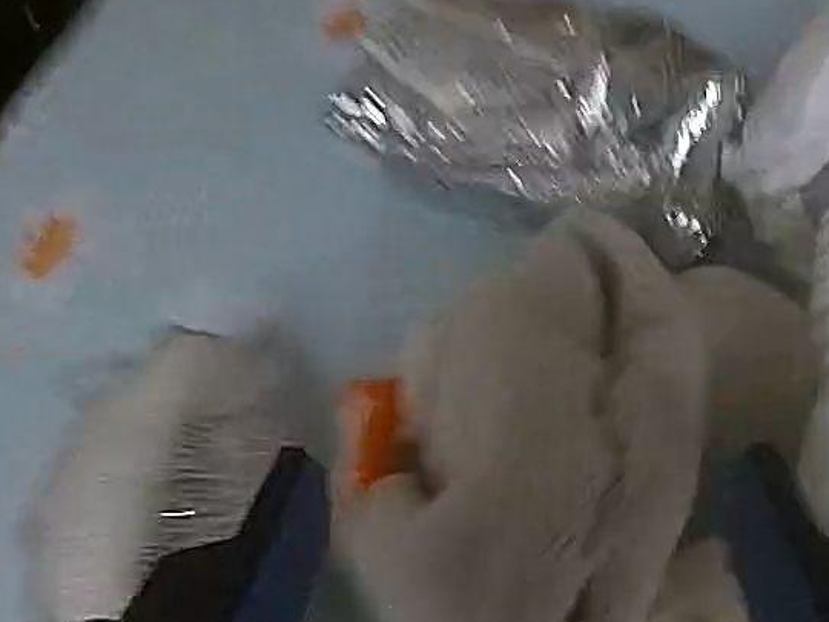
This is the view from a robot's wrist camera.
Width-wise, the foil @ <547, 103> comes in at 5 centimetres.
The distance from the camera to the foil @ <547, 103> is 19 centimetres.
